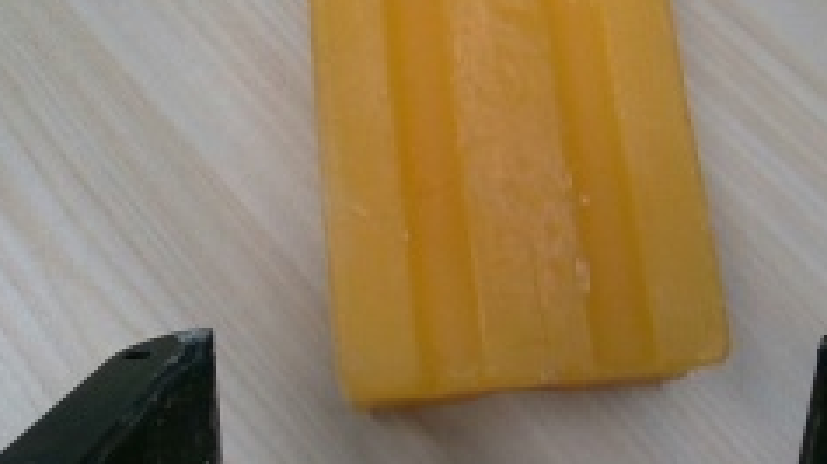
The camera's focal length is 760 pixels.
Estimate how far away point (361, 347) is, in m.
0.13
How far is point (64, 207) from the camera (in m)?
0.17
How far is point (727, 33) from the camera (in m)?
0.18
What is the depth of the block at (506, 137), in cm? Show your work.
Real size ~ 6.9 cm
Opposite edges: (321, 154), (690, 122)
Size in pixels = sqrt((690 - 321)**2 + (154 - 122)**2) = 370 px
Depth = focal length * real size / size in pixels = 760 * 6.9 / 370 = 14.2 cm
